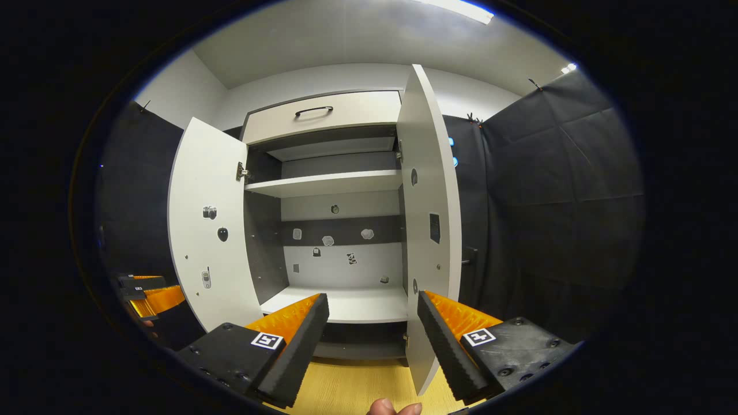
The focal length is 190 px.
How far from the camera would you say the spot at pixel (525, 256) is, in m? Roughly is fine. 0.20 m, roughly.
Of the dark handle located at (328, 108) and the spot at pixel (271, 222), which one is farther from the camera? The spot at pixel (271, 222) is deeper.
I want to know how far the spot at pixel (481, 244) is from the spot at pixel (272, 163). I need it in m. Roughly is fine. I get 0.37 m.
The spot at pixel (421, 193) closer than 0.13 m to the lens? yep
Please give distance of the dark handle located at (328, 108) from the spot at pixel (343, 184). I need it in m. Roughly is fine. The distance is about 0.08 m.
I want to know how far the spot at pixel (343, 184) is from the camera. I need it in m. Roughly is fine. 0.17 m from the camera.
